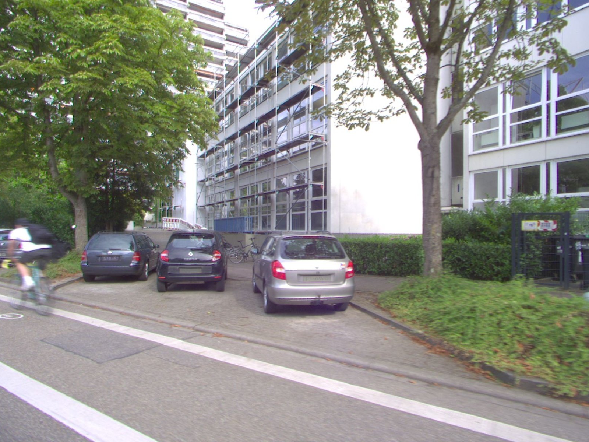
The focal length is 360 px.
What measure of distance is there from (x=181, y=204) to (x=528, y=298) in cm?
3101

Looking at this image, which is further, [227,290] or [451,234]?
[451,234]

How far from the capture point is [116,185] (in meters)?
20.0

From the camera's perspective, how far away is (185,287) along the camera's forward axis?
9893 mm

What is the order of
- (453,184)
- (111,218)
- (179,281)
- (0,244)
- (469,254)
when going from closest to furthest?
(179,281)
(469,254)
(0,244)
(453,184)
(111,218)

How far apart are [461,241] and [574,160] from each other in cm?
715

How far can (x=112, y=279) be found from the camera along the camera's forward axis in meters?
11.1

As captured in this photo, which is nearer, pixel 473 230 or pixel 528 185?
pixel 473 230

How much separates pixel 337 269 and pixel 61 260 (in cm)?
494

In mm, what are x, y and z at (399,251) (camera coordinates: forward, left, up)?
(11301, -3300, -937)

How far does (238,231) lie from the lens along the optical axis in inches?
810

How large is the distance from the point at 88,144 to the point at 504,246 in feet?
47.8

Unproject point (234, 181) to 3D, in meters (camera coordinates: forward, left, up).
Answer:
(25.67, 4.21, 2.71)

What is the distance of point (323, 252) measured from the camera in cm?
810

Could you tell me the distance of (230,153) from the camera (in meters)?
26.7

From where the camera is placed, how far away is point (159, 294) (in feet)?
28.4

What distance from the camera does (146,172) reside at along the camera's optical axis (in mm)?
20700

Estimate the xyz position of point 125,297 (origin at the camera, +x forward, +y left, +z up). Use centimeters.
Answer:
(826, 384, -166)

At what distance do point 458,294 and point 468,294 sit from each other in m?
0.44

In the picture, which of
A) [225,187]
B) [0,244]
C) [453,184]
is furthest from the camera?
[225,187]

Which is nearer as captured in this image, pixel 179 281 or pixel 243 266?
pixel 179 281

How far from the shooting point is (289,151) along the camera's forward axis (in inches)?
718

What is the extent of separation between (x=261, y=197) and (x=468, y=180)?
1131 cm
